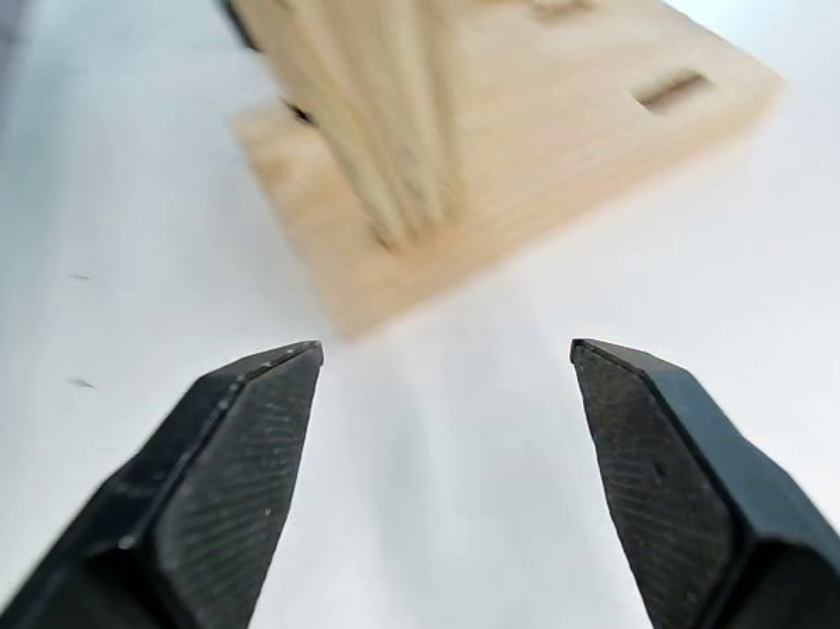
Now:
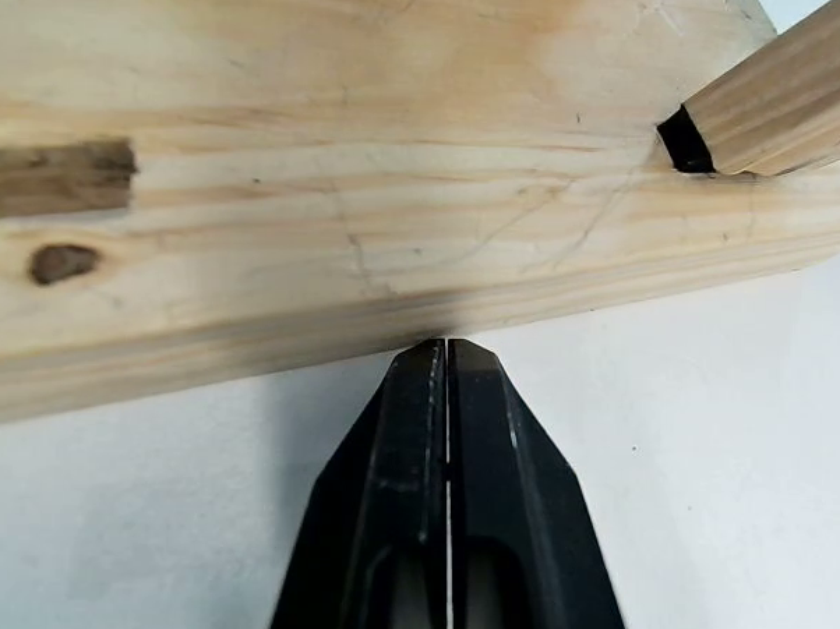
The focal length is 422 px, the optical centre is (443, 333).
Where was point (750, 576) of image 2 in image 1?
[829, 428]
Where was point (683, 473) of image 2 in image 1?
[763, 374]
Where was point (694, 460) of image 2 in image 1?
[769, 365]
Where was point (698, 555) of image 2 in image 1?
[785, 420]
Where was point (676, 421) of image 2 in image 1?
[749, 344]
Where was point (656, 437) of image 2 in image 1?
[737, 355]
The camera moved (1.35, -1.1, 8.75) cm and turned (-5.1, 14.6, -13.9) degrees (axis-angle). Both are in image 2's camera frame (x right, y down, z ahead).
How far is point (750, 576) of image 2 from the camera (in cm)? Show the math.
In image 1: (829, 428)
Lens distortion: small
Without the rotation = (829, 428) rotated by (5.1, -14.6, 13.9) degrees = (639, 440)
Parallax in y = 440 − 576 = -136 px
Pixels from centre = 440 − 333 = 107 px
Depth = (focal length × move down − pixels from centre × move ahead) / parallax = (422 × (-1.1) − 107 × 8.75) / (-136) = (-464.2 − 936.25) / (-136) = -1400.45 / (-136) = 10.3 cm
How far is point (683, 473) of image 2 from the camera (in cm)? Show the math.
In image 1: (763, 374)
Lens distortion: small
Without the rotation = (763, 374) rotated by (5.1, -14.6, 13.9) degrees = (605, 386)
Parallax in y = 386 − 473 = -87 px
Pixels from centre = 386 − 333 = 53 px
Depth = (focal length × move down − pixels from centre × move ahead) / parallax = (422 × (-1.1) − 53 × 8.75) / (-87) = (-464.2 − 463.75) / (-87) = -927.95 / (-87) = 10.7 cm
